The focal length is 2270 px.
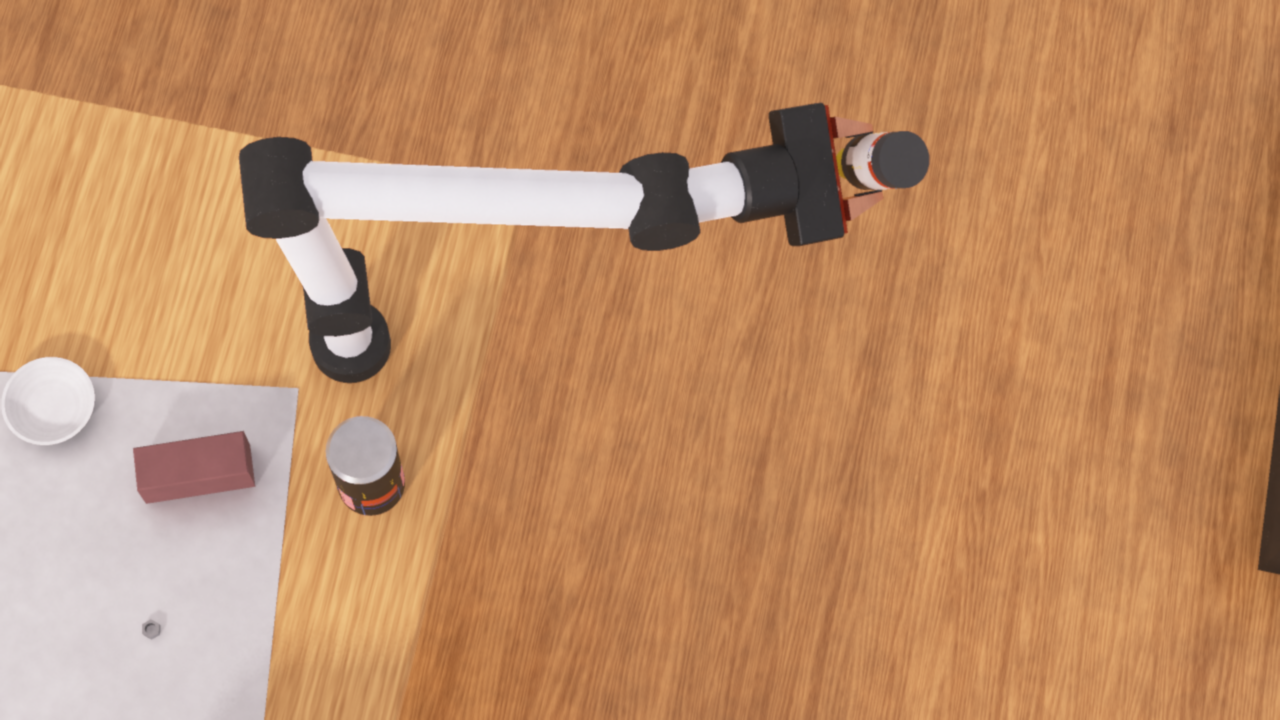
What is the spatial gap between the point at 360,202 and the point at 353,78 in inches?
59.78

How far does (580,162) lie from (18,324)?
3.963 ft

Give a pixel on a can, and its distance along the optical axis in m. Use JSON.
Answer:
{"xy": [365, 465], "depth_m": 2.117}

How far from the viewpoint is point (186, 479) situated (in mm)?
2181

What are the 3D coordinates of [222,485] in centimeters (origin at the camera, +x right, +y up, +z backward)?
(-40.5, -12.2, -220.7)

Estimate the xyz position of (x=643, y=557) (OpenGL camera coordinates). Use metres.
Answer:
(0.005, -0.273, -3.142)

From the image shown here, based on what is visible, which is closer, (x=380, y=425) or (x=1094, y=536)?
(x=380, y=425)

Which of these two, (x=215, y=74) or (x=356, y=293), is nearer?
(x=356, y=293)

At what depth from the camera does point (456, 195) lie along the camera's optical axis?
1903 millimetres

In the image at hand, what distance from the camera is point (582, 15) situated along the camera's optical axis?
341.3 centimetres

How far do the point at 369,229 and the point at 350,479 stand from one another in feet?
1.061

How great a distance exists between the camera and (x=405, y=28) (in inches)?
133.78

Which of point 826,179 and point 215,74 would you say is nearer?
point 826,179

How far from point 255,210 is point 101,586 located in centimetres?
51.7

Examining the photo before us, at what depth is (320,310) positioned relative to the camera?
2.104 meters

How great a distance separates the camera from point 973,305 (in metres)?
3.277

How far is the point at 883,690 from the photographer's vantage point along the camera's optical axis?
121.65 inches

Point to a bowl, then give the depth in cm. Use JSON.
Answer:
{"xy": [47, 401], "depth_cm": 225.0}

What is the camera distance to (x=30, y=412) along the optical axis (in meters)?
2.246
